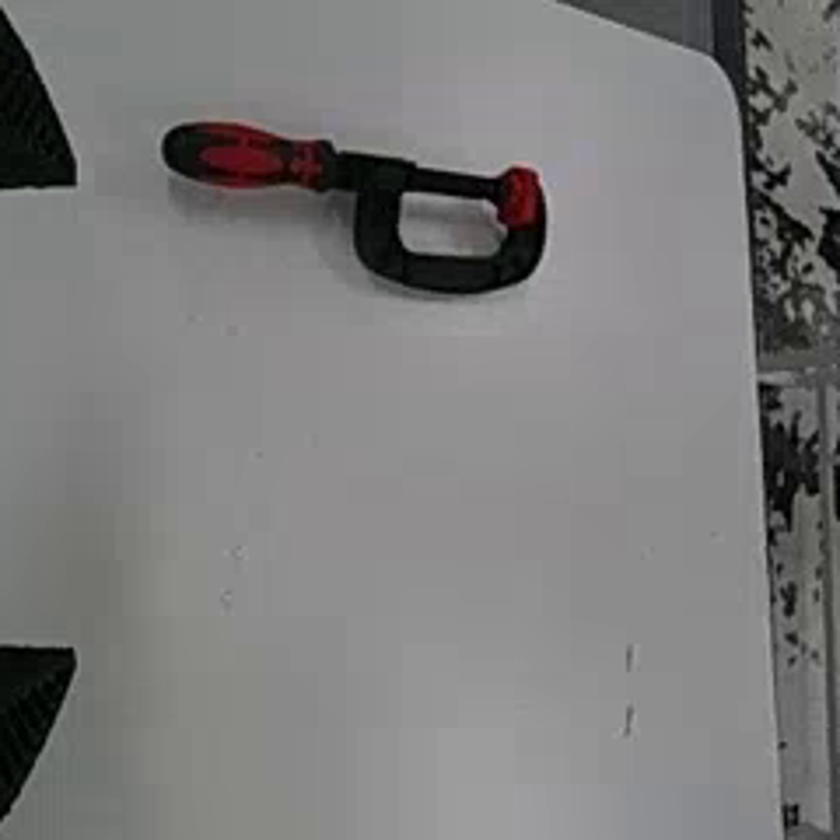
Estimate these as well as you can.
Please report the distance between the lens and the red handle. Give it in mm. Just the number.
309
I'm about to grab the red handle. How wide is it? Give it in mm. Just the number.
23
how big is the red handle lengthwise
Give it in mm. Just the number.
75
